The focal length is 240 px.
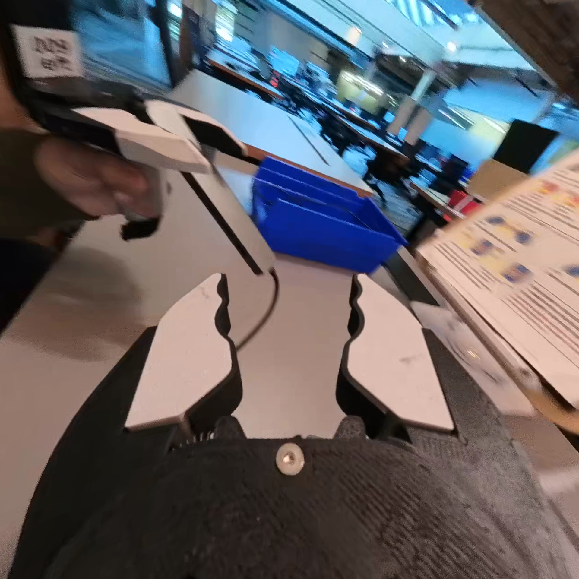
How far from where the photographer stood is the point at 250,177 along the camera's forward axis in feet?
2.240

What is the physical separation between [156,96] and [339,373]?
0.266 m

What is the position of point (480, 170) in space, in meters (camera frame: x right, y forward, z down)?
(1.352, 1.716, -0.843)

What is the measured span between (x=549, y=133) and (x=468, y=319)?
1781mm

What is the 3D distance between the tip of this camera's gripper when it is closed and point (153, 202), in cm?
12.7

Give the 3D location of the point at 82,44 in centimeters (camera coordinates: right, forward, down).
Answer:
(-307.8, 361.7, -364.4)

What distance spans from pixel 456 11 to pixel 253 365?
6.415m

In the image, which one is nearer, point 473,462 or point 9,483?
point 473,462

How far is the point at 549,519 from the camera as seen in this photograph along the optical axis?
285 mm

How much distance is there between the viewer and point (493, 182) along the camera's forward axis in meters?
1.643

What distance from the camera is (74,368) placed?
0.689ft

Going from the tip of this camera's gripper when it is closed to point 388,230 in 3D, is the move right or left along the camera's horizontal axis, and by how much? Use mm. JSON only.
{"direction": "right", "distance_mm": 218}

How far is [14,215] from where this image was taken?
0.210 m

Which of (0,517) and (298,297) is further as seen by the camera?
(298,297)

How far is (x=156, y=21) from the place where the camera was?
34.76 inches

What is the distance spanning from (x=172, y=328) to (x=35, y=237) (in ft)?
1.234

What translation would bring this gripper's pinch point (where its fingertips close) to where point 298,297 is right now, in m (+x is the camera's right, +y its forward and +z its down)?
(0.015, 0.250, 0.021)

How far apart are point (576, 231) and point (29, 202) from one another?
0.632 m

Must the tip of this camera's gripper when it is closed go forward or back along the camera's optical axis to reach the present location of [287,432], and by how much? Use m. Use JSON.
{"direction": "forward", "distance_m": 0.097}

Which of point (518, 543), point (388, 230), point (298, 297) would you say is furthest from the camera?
point (388, 230)

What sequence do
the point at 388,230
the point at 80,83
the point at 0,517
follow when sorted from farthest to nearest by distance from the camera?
1. the point at 388,230
2. the point at 80,83
3. the point at 0,517

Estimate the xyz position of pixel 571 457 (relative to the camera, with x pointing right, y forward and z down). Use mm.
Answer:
(442, 380, 262)

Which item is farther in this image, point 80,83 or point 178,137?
point 80,83

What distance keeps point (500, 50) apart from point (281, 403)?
25.654 ft

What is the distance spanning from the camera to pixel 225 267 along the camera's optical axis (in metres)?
0.379

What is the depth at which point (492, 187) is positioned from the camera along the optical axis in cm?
165.0

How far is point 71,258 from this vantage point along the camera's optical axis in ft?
0.927
